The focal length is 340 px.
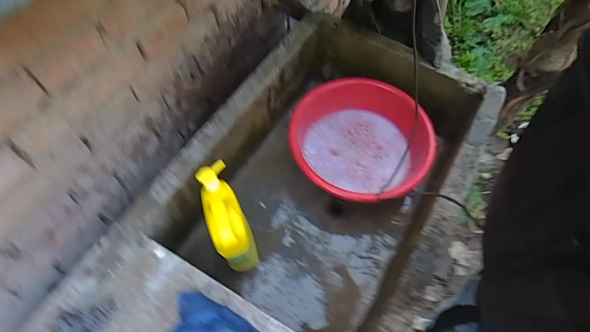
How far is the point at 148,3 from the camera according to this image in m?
0.579

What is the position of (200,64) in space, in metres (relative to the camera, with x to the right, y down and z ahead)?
(-0.209, -0.225, 0.763)

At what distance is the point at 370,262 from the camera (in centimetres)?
80.7

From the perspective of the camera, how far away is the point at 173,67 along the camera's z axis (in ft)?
2.258

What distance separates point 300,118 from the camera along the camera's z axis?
84.1 cm

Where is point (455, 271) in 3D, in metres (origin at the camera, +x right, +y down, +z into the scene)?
(0.580, 0.381, 1.249)

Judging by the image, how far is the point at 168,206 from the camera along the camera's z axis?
0.652m

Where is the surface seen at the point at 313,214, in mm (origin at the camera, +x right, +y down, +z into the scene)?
(48, 122, 870)

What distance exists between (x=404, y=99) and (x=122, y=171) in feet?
2.322

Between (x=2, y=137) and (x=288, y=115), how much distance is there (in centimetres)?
66.3

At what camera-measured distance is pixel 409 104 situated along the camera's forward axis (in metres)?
0.930

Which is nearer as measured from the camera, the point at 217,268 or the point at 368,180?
the point at 217,268

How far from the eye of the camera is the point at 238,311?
1.815ft

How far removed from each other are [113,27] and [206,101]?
32.6 centimetres

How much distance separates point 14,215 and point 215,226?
0.306 metres

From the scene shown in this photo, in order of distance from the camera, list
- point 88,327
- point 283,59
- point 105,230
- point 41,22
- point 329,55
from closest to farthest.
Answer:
point 41,22 < point 88,327 < point 105,230 < point 283,59 < point 329,55

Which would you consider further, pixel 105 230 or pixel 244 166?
pixel 244 166

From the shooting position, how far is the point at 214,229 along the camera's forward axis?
2.143 feet

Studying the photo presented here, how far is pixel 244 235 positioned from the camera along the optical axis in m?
0.630

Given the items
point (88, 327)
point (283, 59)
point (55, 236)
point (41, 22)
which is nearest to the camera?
point (41, 22)

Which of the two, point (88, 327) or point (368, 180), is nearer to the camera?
point (88, 327)

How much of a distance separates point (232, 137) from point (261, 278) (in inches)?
12.61

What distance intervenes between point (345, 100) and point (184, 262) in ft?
1.858
